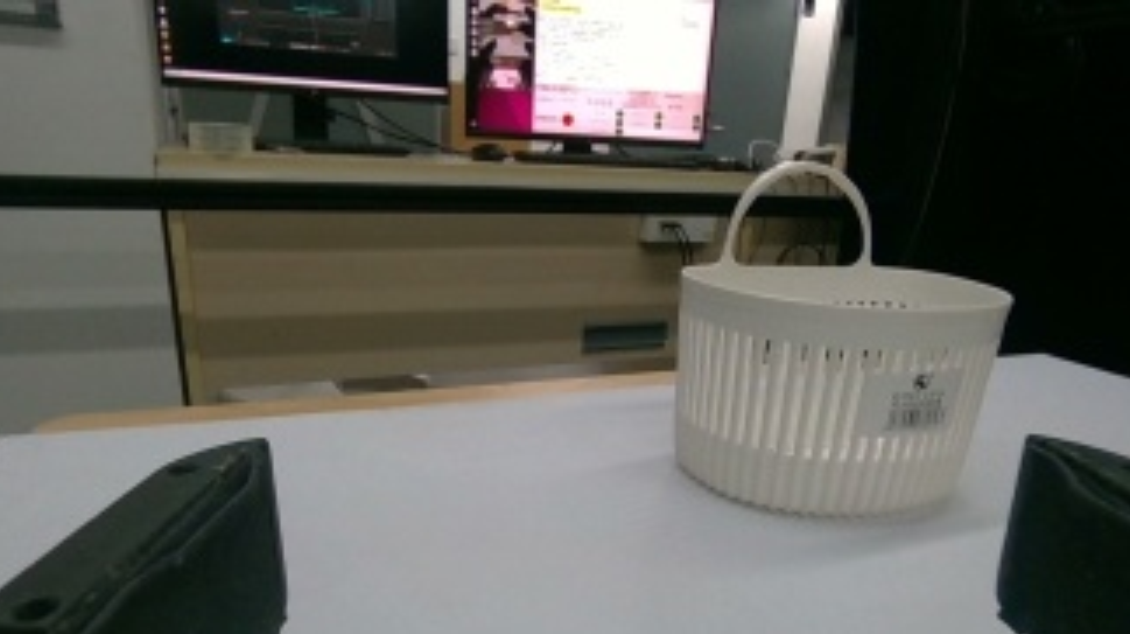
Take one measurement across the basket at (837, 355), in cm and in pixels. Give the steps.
True size ≈ 14.5 cm
Edge pixels: (685, 303), (982, 394)
Size in the image = sqrt((982 - 685)^2 + (394 - 303)^2) = 311 px
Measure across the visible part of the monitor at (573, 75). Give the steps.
True size ≈ 60.4 cm
Edge pixels: (467, 75), (708, 75)
Size in the image = 708 - 467 = 241 px
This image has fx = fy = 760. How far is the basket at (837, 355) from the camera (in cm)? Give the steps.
Depth = focal length * true size / size in the image = 760 * 14.5 / 311 = 35.4 cm
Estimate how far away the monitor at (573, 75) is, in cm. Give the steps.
Depth = focal length * true size / size in the image = 760 * 60.4 / 241 = 190.5 cm
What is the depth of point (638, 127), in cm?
187.8
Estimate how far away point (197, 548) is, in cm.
6.9
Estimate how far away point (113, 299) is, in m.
1.28
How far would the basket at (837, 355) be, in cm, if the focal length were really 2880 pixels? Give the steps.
Depth = focal length * true size / size in the image = 2880 * 14.5 / 311 = 134.3 cm
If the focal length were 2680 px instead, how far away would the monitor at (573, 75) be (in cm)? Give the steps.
Depth = focal length * true size / size in the image = 2680 * 60.4 / 241 = 671.7 cm
